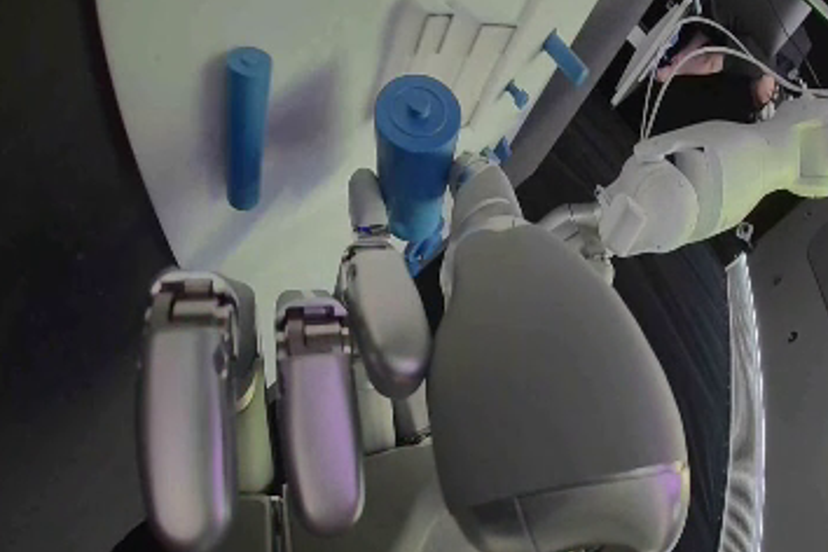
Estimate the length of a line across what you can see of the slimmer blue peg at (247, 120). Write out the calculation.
Actual size: about 4.9 cm
Endpoints: (247, 47), (247, 209)
Apparent size = 209 - 47 = 162 px
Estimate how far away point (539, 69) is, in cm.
27.1
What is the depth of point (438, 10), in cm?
12.0
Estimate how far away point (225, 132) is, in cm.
9.6
